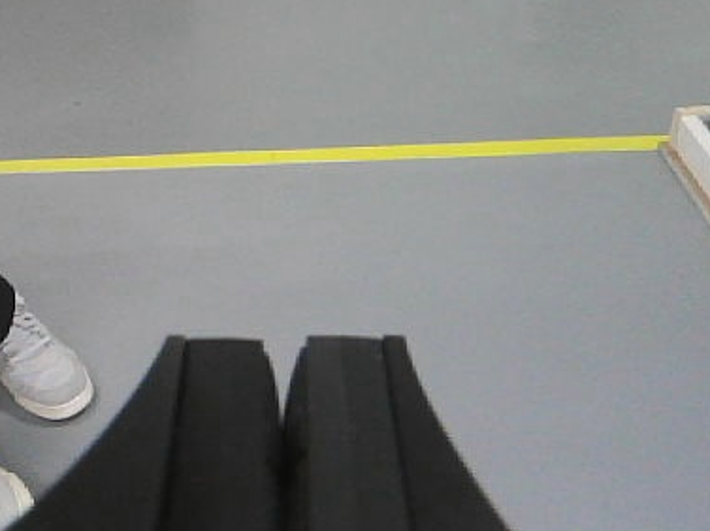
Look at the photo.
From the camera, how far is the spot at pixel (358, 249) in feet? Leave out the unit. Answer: 5.3
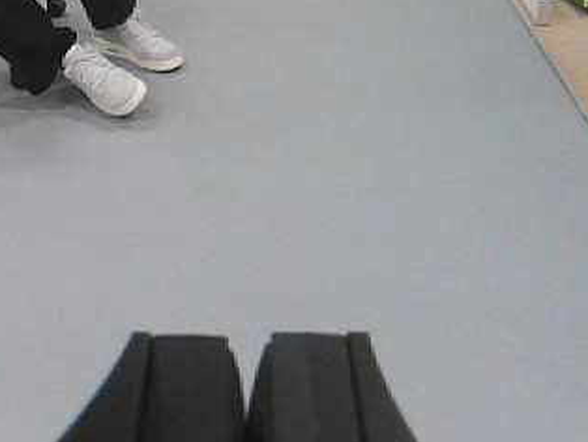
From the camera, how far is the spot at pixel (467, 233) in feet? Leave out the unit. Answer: 5.5
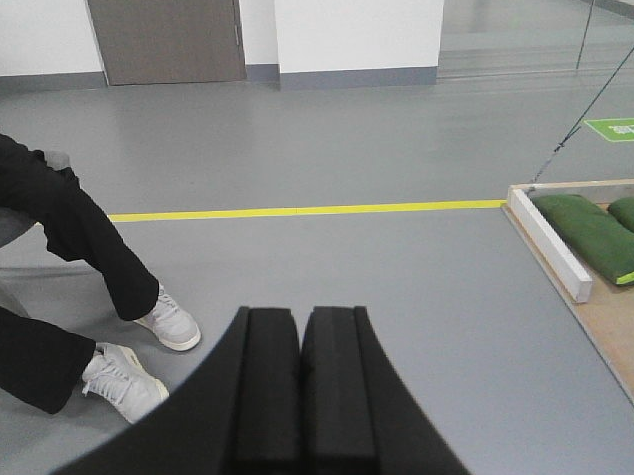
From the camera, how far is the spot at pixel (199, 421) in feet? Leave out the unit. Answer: 0.3
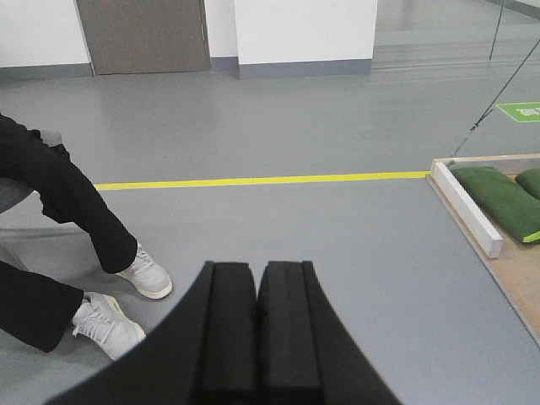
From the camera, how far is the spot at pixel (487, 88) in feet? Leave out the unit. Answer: 8.8
